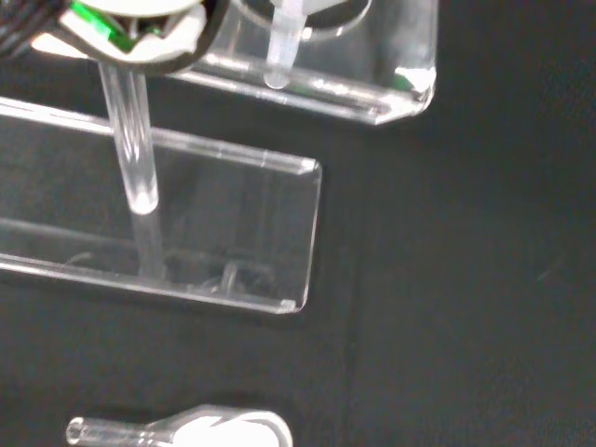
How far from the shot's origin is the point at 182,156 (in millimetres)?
349

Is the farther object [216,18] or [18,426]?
[18,426]

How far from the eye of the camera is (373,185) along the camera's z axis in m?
0.370

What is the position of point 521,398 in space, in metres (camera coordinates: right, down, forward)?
(0.129, 0.101, 0.335)

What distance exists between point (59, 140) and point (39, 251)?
0.070m

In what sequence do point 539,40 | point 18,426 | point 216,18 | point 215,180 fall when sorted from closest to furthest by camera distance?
point 216,18 < point 18,426 < point 215,180 < point 539,40

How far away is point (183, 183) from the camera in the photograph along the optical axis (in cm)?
34.3

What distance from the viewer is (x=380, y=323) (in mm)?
335

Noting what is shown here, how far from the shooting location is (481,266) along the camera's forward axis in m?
0.363

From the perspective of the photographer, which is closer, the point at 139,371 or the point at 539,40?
the point at 139,371

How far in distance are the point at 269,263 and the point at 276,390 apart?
0.237 ft

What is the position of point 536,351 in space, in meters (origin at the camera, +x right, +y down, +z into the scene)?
(0.143, 0.077, 0.348)

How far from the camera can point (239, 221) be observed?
341mm

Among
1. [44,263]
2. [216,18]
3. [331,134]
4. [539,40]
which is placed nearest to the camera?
[216,18]

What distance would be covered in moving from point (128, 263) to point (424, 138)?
21.2cm

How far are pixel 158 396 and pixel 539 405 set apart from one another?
21.7cm

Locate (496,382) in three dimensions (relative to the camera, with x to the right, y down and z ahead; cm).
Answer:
(11.5, 9.2, 33.5)

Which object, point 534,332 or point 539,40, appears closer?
point 534,332

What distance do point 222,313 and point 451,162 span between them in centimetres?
18.7

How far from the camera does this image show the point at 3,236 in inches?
12.22

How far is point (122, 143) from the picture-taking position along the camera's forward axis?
0.265 m

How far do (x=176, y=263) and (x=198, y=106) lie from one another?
10.7cm

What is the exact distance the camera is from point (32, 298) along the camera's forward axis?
0.301 m
